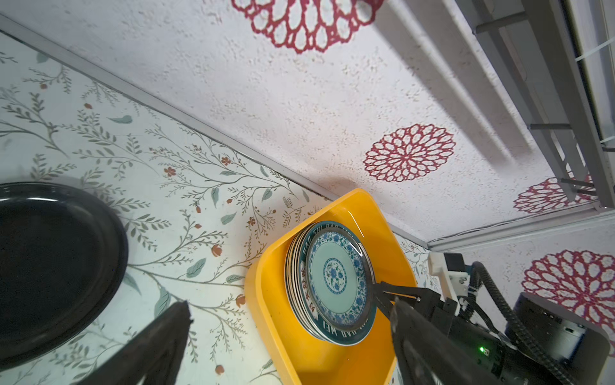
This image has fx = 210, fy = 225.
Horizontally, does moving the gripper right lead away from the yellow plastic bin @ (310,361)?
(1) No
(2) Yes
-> 1
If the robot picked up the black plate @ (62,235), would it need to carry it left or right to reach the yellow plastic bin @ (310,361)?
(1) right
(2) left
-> 1
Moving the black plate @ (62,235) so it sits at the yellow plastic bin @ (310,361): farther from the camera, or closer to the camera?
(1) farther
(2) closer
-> 1
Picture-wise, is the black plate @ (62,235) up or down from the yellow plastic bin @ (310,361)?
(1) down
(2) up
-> 2
